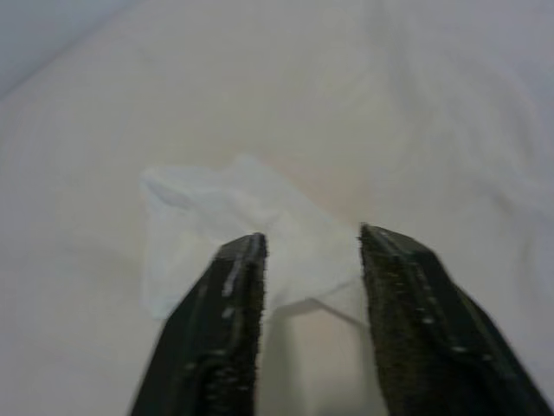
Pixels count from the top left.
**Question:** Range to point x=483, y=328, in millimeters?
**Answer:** 62 millimeters

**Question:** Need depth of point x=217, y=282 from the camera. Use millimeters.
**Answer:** 74 millimeters

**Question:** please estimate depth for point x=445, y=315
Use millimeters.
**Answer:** 63 millimeters

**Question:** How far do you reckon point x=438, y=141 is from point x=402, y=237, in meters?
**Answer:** 0.100 meters

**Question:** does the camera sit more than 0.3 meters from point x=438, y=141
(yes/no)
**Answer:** no

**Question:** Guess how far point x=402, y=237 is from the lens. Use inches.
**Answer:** 3.6 inches

